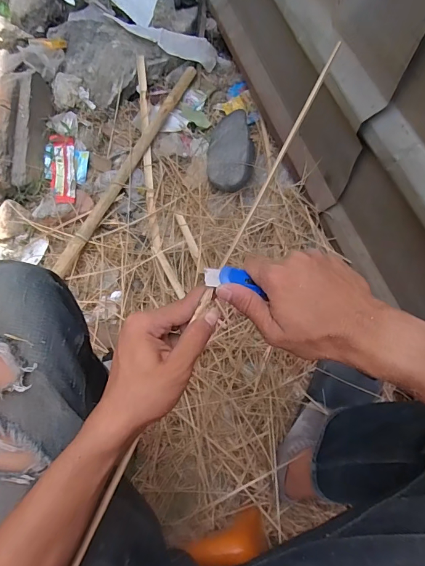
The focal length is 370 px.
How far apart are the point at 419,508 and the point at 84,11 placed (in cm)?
136.1

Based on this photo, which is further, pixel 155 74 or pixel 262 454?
pixel 155 74

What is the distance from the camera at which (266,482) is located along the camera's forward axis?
0.72m

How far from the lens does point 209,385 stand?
74.1 cm

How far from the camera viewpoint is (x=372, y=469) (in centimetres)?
45.2

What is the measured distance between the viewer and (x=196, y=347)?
12.67 inches

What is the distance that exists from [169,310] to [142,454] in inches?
20.10

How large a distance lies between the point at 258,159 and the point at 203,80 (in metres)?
0.31

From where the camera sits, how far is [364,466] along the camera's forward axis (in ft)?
1.54

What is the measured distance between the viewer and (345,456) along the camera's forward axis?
1.702 feet

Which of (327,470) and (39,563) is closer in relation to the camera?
(39,563)

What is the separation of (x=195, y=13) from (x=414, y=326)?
118.7 centimetres

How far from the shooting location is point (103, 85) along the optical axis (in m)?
1.01

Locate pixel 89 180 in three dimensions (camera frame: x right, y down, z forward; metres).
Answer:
(-0.316, -0.262, 0.957)

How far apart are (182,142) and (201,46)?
0.32 metres

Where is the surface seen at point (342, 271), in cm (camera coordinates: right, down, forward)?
(11.2, -1.0, 32.3)

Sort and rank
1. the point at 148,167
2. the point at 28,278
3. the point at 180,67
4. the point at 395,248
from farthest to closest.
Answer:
the point at 180,67 → the point at 148,167 → the point at 395,248 → the point at 28,278

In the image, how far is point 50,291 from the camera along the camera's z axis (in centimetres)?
36.5

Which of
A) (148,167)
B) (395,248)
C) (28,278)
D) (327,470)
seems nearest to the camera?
(28,278)

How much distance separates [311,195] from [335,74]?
0.854 feet

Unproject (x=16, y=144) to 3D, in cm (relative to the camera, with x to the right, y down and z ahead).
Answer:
(-45.4, -32.0, 86.7)

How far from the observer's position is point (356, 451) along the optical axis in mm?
501

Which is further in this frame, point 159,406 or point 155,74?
point 155,74
